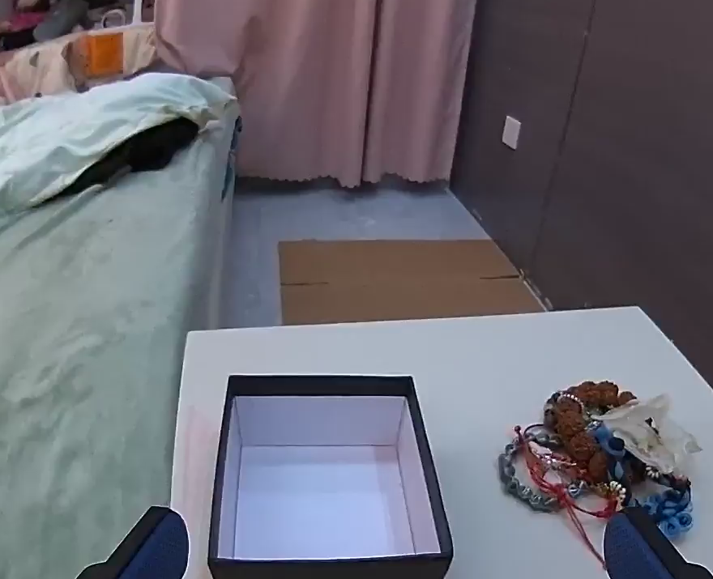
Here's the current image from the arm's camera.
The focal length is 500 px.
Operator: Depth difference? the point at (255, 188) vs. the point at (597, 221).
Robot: 0.8 metres.
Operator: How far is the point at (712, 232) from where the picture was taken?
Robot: 0.7 metres.
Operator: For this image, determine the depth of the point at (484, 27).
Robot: 1.5 metres.
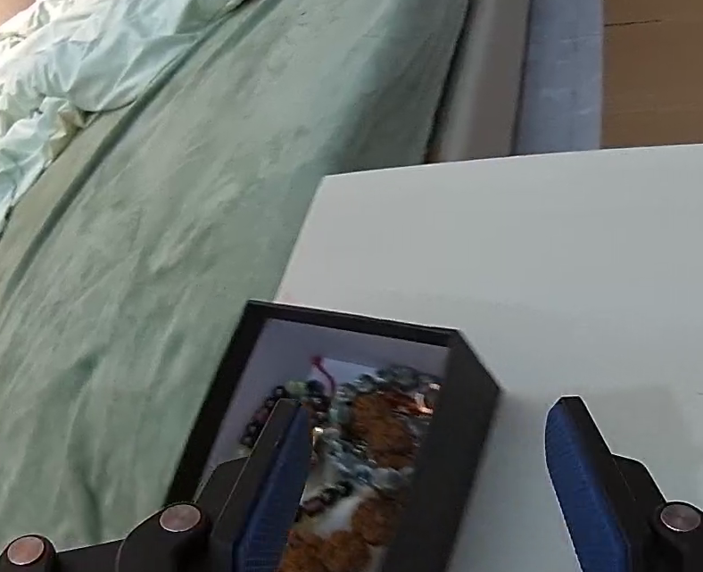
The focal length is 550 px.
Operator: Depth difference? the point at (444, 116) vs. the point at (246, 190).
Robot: 0.2 metres.
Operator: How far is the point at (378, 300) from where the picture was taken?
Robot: 0.3 metres.
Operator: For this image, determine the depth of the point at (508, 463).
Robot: 0.2 metres.
